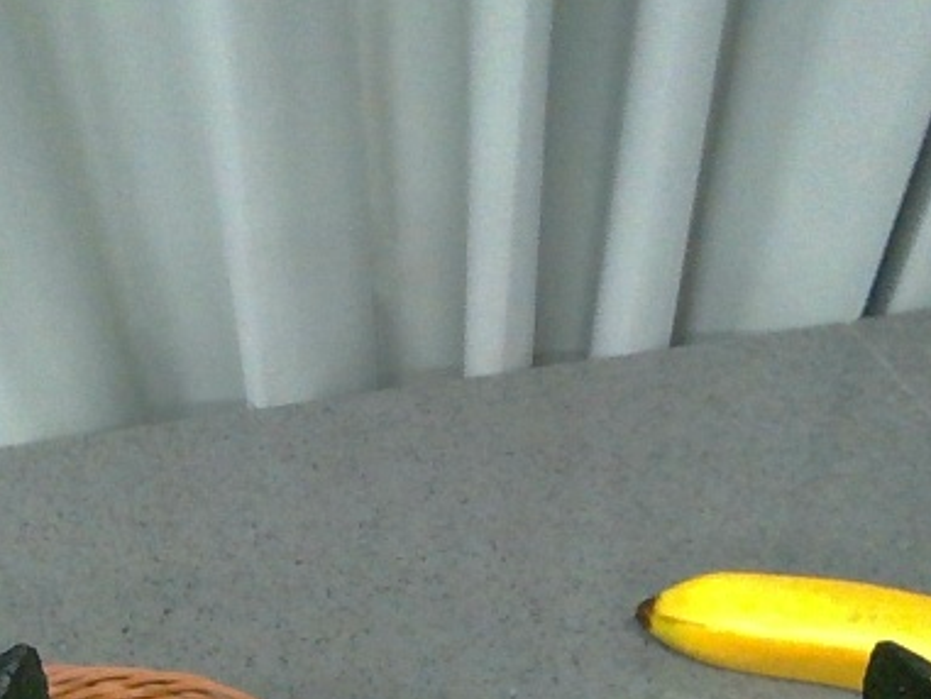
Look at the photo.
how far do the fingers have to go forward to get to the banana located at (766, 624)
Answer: Measured along the approach axis, the fingertips are short of the banana located at (766, 624) by 20.9 centimetres.
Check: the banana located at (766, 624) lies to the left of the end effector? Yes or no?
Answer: No
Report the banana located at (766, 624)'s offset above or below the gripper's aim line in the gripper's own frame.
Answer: The up/down offset of the banana located at (766, 624) from the tool axis, in the gripper's own frame, is 16.9 centimetres down.
